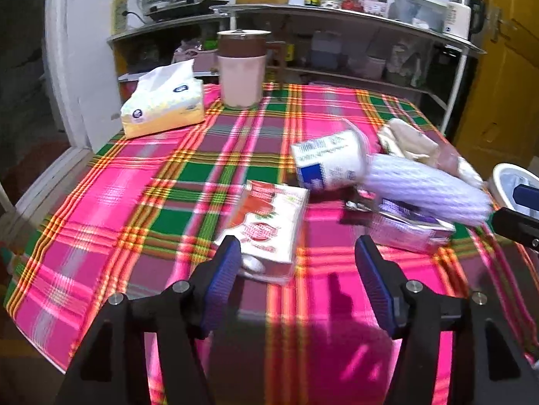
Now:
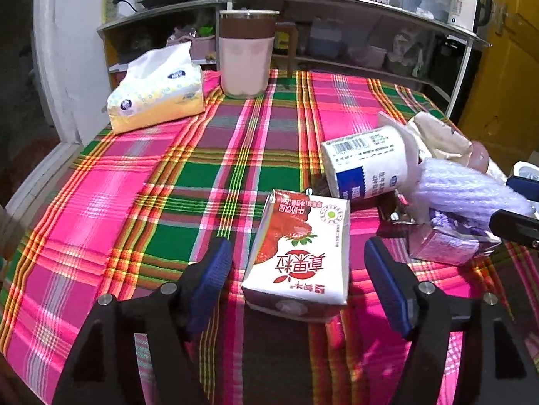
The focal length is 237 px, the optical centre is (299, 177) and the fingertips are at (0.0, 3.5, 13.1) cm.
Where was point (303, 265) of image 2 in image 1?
[262, 233]
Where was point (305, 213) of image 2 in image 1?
[271, 197]
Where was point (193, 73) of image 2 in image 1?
[195, 88]
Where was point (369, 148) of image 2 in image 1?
[327, 148]
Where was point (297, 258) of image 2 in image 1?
[259, 228]
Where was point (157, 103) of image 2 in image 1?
[164, 113]
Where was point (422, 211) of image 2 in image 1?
[376, 201]
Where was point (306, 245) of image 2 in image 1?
[268, 219]
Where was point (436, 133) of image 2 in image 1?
[406, 136]
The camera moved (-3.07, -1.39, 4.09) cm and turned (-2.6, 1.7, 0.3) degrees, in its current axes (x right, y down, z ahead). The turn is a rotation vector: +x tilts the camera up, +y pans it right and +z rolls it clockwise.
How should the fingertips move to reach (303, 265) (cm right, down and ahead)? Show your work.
Match in image 1: (262, 233)
Lens distortion: small
With the camera's turn undone = (262, 233) rotated by (2.6, -1.7, -0.3) degrees = (255, 222)
Parallax in x = 255 − 303 = -48 px
Pixels from centre = 255 − 299 = -44 px
Depth = (focal length × move right − pixels from centre × move ahead) ÷ parallax = (237 × (-3.07) − (-44) × 4.09) ÷ (-48) = (-727.59 − (-179.96)) ÷ (-48) = -547.63 ÷ (-48) = 11.4 cm
Right of the camera ≈ 0.2 cm
Down from the camera ≈ 4.4 cm
Offset = (right, down, depth) − fingertips = (0.2, 4.4, 11.4) − (0.0, 3.5, 13.1) = (0.2, 0.9, -1.7) cm
If I closed now, would that point be between the fingertips? yes
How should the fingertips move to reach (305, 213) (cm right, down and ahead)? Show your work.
Match in image 1: (271, 197)
Lens distortion: small
With the camera's turn undone = (271, 197) rotated by (2.6, -1.7, -0.3) degrees = (264, 186)
Parallax in x = 264 − 305 = -41 px
Pixels from centre = 264 − 299 = -35 px
Depth = (focal length × move right − pixels from centre × move ahead) ÷ parallax = (237 × (-3.07) − (-35) × 4.09) ÷ (-41) = (-727.59 − (-143.15)) ÷ (-41) = -584.44 ÷ (-41) = 14.3 cm
Right of the camera = (x − centre x) × depth ÷ focal length = (305 − 299) × 14.3 ÷ 237 = 0.4 cm
Down from the camera = (y − centre y) × depth ÷ focal length = (213 − 177) × 14.3 ÷ 237 = 2.2 cm
Offset = (right, down, depth) − fingertips = (0.4, 2.2, 14.3) − (0.0, 3.5, 13.1) = (0.4, -1.3, 1.2) cm
If I closed now, would that point be between the fingertips? no
